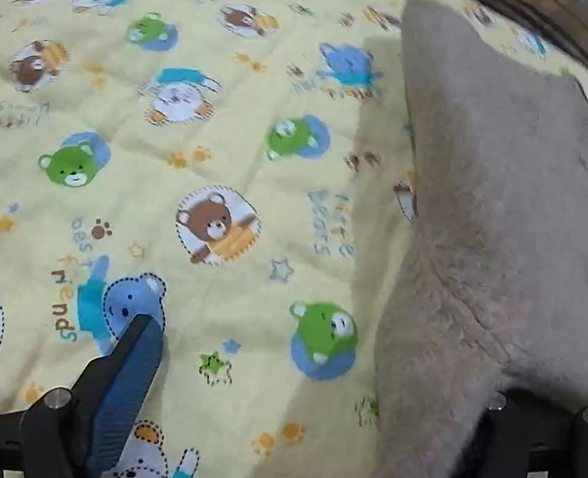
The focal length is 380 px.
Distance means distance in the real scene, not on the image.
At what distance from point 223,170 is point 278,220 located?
0.029 meters

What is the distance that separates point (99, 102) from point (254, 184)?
77 mm

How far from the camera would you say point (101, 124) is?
137mm

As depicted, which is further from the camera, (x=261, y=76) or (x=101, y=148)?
(x=261, y=76)

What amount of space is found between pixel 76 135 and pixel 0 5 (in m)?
0.133

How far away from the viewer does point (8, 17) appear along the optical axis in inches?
5.70

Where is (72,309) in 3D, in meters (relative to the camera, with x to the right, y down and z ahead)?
(-0.070, 0.023, 0.106)

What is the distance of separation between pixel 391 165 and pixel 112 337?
13.0 centimetres

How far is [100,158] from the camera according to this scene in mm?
132

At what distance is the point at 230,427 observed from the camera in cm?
10.3

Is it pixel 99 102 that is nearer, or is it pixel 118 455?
pixel 118 455

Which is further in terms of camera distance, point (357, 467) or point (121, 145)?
point (121, 145)

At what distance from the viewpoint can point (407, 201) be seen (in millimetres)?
157

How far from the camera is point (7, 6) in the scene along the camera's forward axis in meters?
0.148

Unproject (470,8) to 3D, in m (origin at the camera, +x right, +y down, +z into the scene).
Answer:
(0.144, -0.181, 0.242)

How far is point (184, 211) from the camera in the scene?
133mm

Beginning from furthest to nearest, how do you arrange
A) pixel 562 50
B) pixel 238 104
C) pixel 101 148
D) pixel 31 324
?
pixel 562 50, pixel 238 104, pixel 101 148, pixel 31 324

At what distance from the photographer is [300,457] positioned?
104mm

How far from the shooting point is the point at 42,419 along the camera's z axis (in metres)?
0.063

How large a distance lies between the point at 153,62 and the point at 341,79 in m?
0.091

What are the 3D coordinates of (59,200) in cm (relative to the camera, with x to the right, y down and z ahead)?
(-8.5, -1.3, 12.0)

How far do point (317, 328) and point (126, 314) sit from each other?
6.2 centimetres

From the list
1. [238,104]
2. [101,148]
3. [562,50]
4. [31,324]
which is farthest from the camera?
[562,50]
